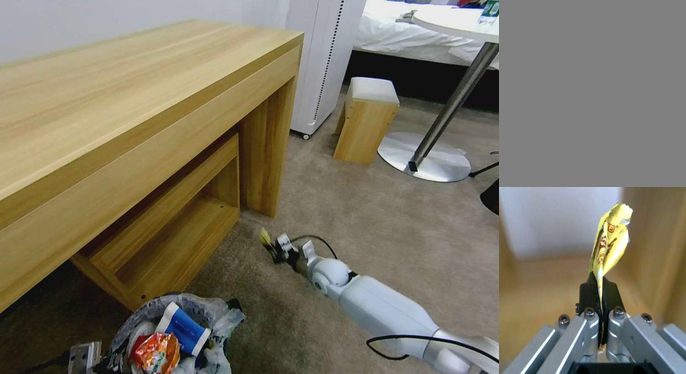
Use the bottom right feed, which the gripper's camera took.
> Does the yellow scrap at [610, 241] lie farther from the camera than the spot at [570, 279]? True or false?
False
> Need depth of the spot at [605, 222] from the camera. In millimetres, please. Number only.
120
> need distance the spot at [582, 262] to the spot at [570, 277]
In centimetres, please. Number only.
5.6
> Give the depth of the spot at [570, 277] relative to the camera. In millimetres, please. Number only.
339
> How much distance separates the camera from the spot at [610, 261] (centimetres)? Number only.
11.9
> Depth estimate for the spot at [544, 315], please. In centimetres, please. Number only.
31.0
